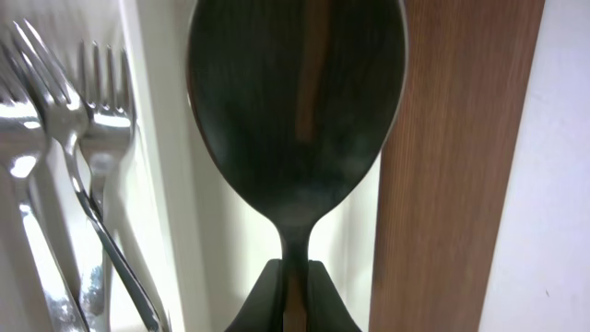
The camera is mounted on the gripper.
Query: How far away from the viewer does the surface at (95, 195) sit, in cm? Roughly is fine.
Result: 17 centimeters
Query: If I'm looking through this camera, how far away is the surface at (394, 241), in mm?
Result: 256 millimeters
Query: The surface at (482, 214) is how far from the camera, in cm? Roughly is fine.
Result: 28 centimeters
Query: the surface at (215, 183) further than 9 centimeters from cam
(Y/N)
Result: Y
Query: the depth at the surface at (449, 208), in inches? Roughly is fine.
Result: 11 inches
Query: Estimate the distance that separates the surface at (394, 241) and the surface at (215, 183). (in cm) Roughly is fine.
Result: 16 centimeters
